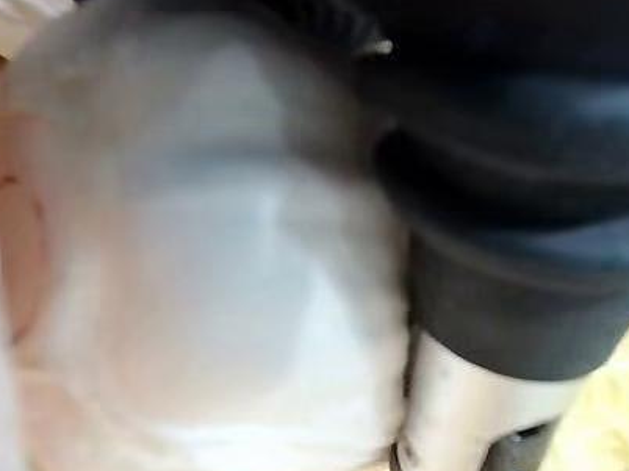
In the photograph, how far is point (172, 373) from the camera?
70 mm

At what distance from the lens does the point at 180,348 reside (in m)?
0.070

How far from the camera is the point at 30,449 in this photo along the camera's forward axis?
7.0 centimetres

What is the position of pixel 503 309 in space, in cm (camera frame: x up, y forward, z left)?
(-1.1, 7.0, -2.8)

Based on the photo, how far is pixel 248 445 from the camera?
76 millimetres

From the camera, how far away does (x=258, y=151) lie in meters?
0.068

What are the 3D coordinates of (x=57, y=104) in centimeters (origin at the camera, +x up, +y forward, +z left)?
(1.9, 7.2, 3.7)

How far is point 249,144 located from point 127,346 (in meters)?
0.035

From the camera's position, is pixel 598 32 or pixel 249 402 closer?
pixel 598 32

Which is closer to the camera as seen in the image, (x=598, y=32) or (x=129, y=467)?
(x=598, y=32)

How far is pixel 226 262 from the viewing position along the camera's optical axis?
0.226ft

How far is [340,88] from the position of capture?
2.79 inches

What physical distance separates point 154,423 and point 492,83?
0.220 ft

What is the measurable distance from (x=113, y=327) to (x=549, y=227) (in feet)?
0.205

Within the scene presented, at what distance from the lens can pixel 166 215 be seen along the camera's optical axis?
0.068 meters

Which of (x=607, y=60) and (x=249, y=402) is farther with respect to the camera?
(x=249, y=402)

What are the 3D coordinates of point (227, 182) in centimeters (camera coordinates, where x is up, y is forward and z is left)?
(0.7, 6.7, 1.2)

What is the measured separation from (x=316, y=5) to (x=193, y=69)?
0.019 m

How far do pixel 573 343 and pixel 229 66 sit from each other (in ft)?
0.209

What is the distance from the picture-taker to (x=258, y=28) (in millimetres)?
69
